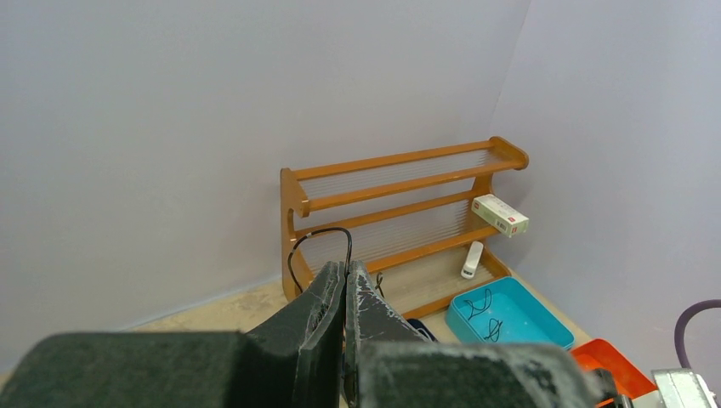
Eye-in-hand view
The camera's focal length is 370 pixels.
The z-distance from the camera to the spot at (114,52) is 436 millimetres.
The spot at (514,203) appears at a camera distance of 917 millimetres.
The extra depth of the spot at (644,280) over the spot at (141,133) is 203 millimetres.
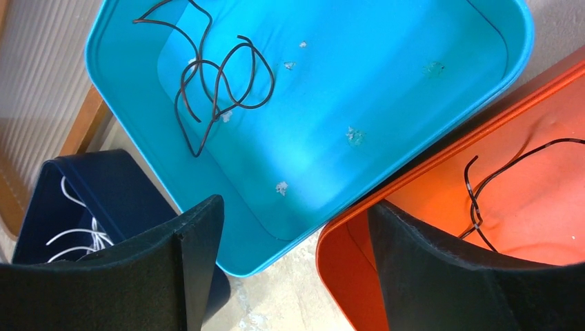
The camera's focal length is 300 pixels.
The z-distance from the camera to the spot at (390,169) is 129 millimetres.
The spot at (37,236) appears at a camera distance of 311 millimetres.
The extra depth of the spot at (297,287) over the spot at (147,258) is 151 millimetres.
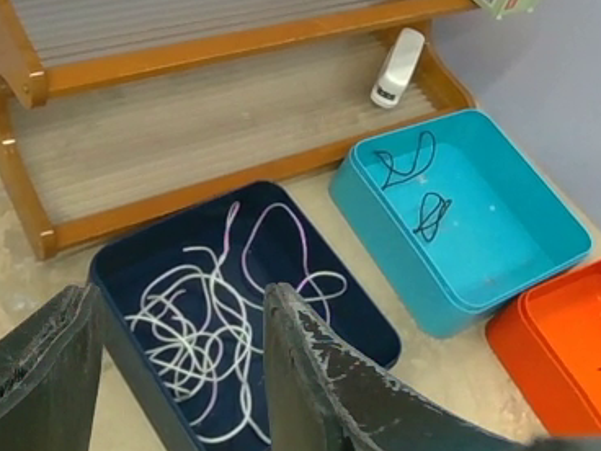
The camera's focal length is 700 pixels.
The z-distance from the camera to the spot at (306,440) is 87 millimetres.
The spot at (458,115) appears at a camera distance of 731 millimetres.
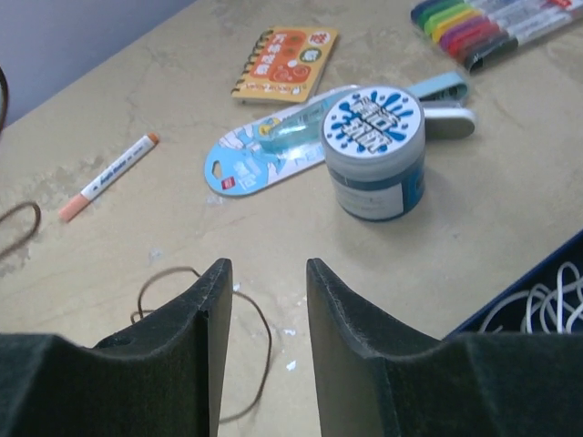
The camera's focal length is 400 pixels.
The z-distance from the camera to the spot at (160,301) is 302 millimetres.
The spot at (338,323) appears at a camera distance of 85 millimetres.
